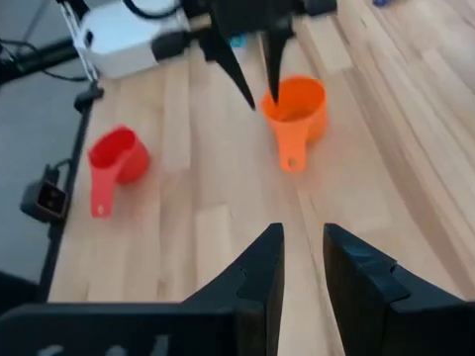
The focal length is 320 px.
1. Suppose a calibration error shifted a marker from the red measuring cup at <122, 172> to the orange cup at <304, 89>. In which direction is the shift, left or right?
right
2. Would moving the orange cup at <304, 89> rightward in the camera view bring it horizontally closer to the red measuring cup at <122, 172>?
no
